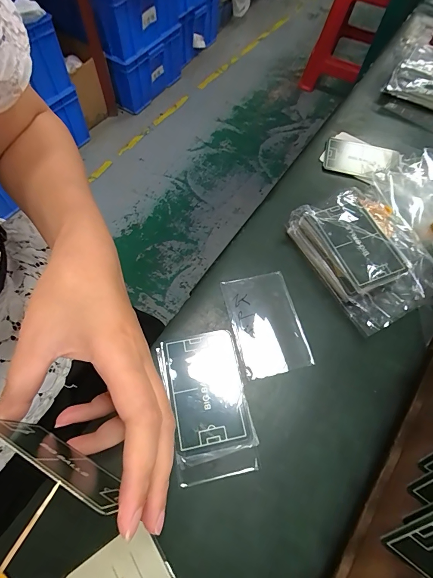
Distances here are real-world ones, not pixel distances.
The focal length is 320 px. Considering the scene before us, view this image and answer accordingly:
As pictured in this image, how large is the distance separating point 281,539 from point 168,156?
1466 millimetres

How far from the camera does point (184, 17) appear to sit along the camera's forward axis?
1.483m

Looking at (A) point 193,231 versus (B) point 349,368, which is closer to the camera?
(B) point 349,368

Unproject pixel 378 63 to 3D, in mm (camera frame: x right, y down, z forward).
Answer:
(232, -322, 453)

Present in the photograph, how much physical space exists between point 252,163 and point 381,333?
129.9 centimetres

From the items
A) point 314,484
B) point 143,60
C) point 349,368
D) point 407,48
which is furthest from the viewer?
point 143,60

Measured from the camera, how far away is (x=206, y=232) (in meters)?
1.214

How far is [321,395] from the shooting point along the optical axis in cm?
24.5

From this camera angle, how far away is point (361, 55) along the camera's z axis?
1.812 metres

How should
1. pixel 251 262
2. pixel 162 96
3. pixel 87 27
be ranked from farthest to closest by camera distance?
pixel 162 96
pixel 87 27
pixel 251 262

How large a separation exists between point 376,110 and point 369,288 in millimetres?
286

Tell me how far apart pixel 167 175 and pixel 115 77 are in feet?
1.585

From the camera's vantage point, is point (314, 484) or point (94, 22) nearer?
point (314, 484)

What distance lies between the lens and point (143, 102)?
1503 mm

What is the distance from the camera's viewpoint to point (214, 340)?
0.260 m

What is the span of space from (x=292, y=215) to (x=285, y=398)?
15.5 centimetres

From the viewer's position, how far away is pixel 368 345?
0.263 metres

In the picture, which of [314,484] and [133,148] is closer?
[314,484]

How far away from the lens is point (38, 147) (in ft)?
0.865

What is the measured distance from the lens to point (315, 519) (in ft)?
0.685

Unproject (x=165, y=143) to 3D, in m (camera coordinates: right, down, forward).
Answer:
(-0.232, -0.667, 1.451)

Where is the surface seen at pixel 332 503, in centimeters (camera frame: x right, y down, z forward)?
(7.8, 14.4, 21.3)

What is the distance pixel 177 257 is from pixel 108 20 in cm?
94.9
